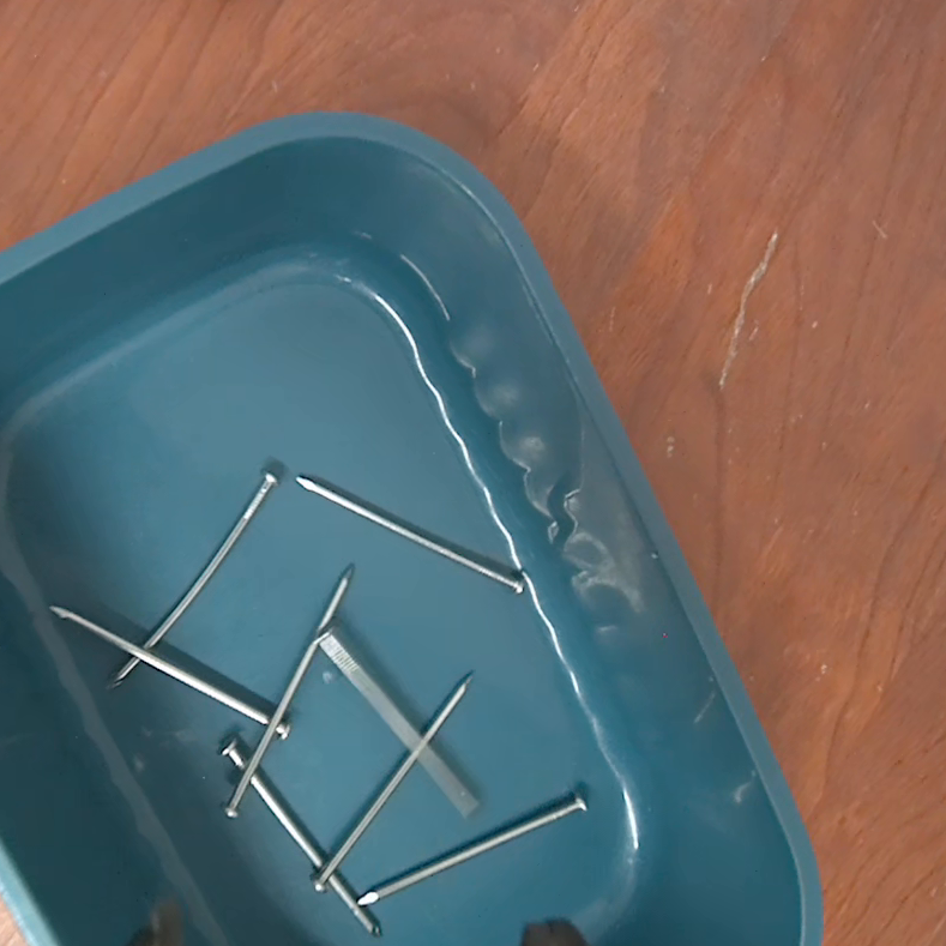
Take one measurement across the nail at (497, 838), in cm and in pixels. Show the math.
Real size ~ 7.6 cm
Opposite edges: (362, 904), (583, 798)
Size in the image = sqrt((583 - 362)**2 + (904 - 798)**2) = 245 px
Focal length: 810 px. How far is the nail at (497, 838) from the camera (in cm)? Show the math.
Depth = focal length * real size / size in the image = 810 * 7.6 / 245 = 25.1 cm
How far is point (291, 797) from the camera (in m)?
0.242
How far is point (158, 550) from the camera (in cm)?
23.3
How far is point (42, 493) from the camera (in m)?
0.228
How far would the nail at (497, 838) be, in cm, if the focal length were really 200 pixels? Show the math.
Depth = focal length * real size / size in the image = 200 * 7.6 / 245 = 6.2 cm
